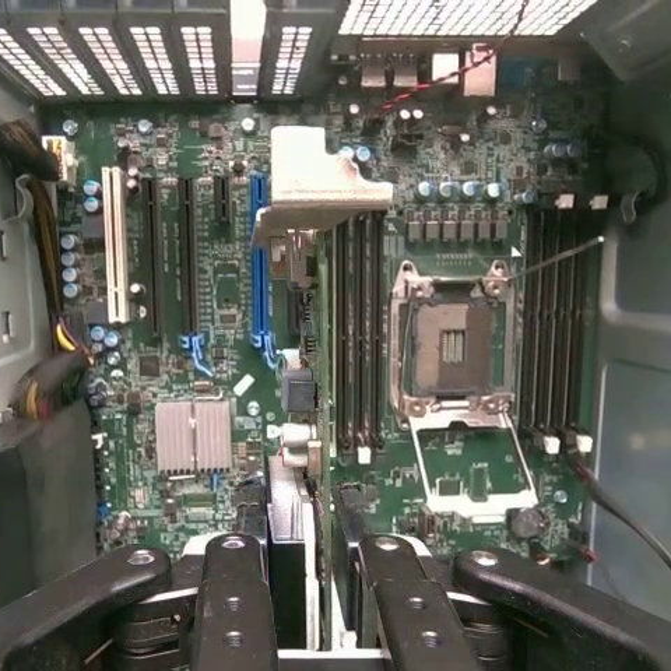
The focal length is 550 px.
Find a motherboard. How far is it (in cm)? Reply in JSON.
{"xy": [217, 352], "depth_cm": 32.6}
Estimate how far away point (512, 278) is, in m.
0.328
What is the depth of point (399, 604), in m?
0.084
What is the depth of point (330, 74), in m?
0.301
